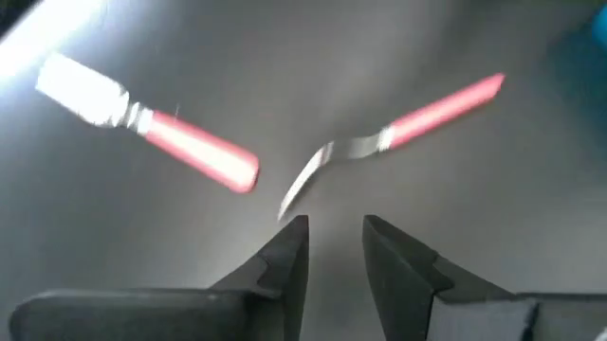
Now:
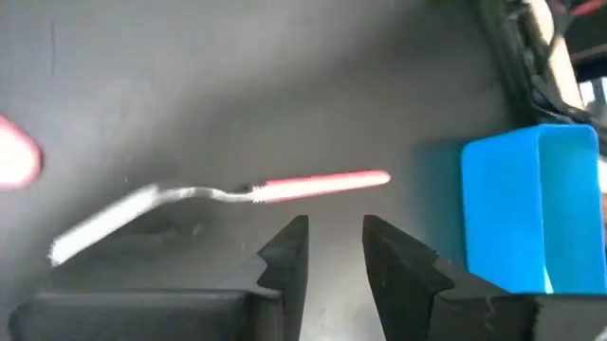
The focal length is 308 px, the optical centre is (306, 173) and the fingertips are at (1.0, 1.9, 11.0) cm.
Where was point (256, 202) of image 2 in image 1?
[382, 151]
